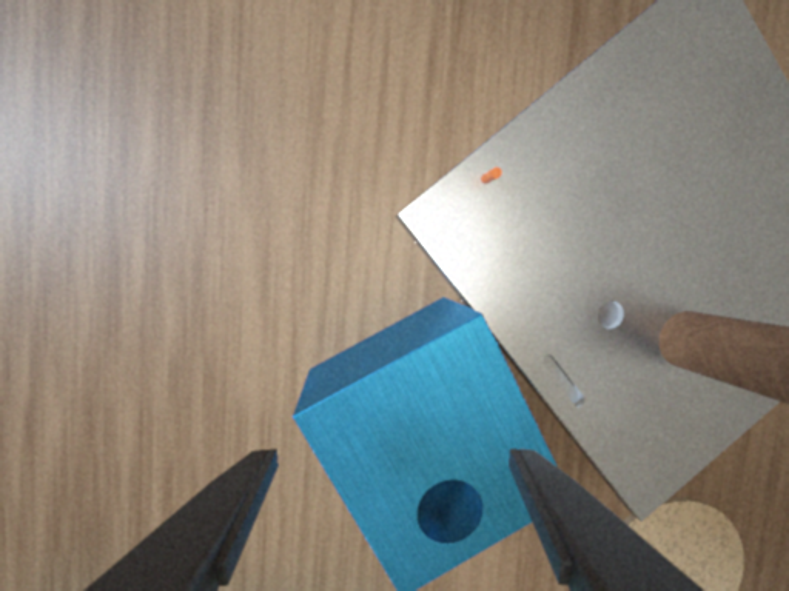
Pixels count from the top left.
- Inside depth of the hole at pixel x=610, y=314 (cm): 0.4
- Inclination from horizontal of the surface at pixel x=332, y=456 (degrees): 0
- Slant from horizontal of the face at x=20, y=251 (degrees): 0
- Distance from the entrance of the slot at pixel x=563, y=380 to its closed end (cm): 0.5
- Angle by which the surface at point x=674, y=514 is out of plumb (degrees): 90
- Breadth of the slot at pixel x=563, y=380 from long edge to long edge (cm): 0.6
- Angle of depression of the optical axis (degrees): 81
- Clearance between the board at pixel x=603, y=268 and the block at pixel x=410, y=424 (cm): 0.6
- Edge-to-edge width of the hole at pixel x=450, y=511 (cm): 2.5
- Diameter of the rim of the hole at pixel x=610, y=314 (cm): 1.4
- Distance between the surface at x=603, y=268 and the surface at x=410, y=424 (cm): 12.3
